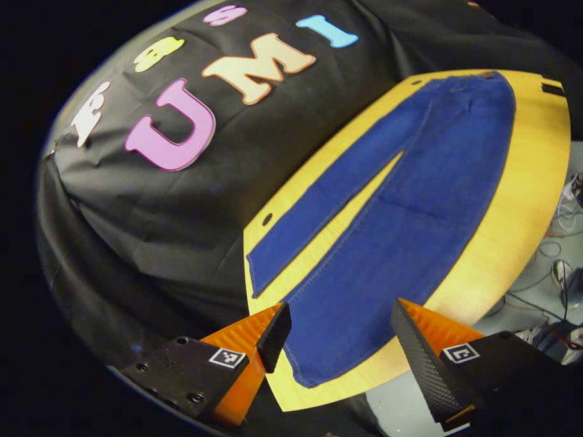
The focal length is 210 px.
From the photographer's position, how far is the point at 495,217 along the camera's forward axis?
0.149 meters

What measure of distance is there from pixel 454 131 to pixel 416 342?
0.414m

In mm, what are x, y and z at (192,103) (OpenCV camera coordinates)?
(-369, -434, 541)

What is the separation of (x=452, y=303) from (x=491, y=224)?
115 millimetres

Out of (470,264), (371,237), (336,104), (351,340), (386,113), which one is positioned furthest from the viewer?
(336,104)

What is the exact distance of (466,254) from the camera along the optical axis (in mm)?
161

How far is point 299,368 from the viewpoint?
0.233 m

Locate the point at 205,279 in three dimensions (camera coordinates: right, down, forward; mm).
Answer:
(-417, 312, 866)

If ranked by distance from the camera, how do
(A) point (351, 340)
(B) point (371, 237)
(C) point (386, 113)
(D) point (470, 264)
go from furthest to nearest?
(C) point (386, 113) > (B) point (371, 237) > (A) point (351, 340) > (D) point (470, 264)

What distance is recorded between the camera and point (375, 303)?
21.9 centimetres

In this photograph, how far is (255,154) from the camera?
2.333 feet

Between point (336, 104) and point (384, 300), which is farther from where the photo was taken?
point (336, 104)

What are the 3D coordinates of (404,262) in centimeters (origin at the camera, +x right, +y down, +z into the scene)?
(13.9, 6.4, 22.1)

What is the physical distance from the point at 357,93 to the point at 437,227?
78.2 cm

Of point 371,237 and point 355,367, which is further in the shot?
point 371,237

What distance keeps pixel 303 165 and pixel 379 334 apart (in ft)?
2.358

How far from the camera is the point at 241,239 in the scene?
35.65 inches

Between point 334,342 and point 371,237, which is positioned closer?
point 334,342

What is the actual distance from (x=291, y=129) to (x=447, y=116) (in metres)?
0.527

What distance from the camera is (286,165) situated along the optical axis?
77.8 cm

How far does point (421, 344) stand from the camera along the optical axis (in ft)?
0.220

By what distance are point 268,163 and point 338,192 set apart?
15.30 inches

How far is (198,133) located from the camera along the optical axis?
0.597 m
